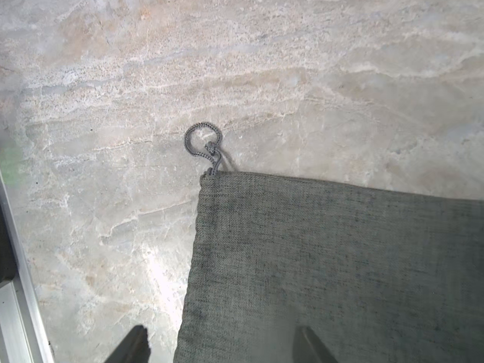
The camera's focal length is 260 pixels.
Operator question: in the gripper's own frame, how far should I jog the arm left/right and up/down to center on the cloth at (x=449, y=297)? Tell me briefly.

Shift 139 mm to the right and 36 mm down.

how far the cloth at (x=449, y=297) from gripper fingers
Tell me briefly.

Around 153 mm to the cloth.

